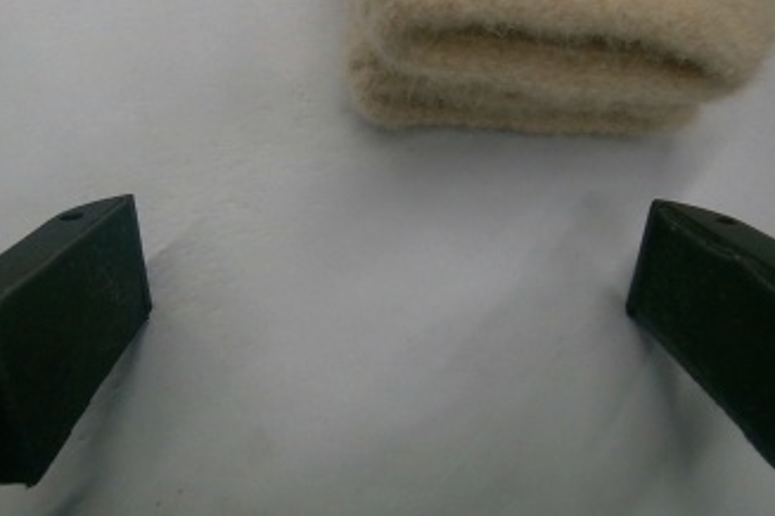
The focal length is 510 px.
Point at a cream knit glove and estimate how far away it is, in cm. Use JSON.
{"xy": [524, 39], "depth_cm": 8.9}
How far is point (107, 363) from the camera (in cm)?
7.5
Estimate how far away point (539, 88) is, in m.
0.10
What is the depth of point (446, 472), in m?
0.09
